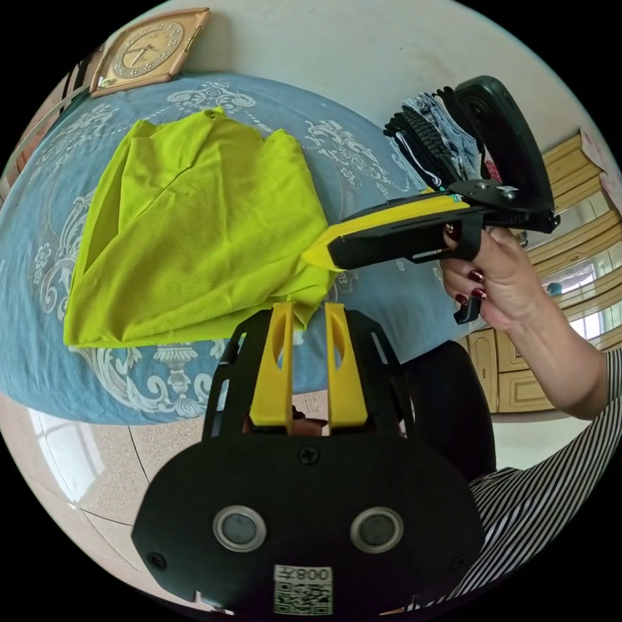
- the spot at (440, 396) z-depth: 36.9 cm
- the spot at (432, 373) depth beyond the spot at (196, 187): 21.4 cm
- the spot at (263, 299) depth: 22.2 cm
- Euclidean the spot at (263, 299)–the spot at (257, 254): 5.8 cm
